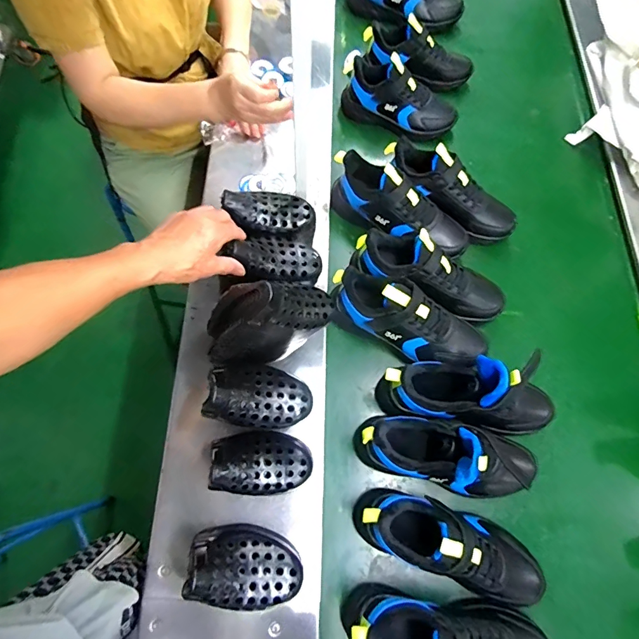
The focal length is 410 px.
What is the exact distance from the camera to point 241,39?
2.749ft

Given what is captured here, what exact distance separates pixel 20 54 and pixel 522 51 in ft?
6.924

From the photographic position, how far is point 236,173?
0.788m

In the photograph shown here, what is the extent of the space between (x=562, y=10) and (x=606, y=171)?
0.566 meters

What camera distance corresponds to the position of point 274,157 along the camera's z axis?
824mm

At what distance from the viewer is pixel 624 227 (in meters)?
0.809

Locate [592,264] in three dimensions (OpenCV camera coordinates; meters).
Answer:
(0.525, -0.107, 0.794)

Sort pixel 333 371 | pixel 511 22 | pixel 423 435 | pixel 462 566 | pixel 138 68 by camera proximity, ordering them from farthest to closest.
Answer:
pixel 511 22
pixel 138 68
pixel 333 371
pixel 423 435
pixel 462 566

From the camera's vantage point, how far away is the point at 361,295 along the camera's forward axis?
2.192 ft

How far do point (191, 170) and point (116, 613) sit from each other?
0.896m

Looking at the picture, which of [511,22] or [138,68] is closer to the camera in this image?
[138,68]

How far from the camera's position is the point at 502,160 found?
865 mm

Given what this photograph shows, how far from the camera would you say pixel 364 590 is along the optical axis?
1.870 ft

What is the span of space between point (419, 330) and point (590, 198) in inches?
20.21

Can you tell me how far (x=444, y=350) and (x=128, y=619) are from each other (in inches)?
22.22

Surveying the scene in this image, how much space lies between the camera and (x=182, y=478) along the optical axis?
2.049 feet

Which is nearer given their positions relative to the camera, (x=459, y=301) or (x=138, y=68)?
(x=459, y=301)

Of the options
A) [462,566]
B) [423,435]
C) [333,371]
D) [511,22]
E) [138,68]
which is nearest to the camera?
[462,566]

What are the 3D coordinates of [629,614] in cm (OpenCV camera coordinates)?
(43.9, 41.7, 58.4)

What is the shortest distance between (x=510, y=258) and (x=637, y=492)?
0.436 m

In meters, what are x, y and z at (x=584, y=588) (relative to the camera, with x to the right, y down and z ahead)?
(0.383, 0.389, 0.597)

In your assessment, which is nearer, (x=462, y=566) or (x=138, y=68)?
(x=462, y=566)

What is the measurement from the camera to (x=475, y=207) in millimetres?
748
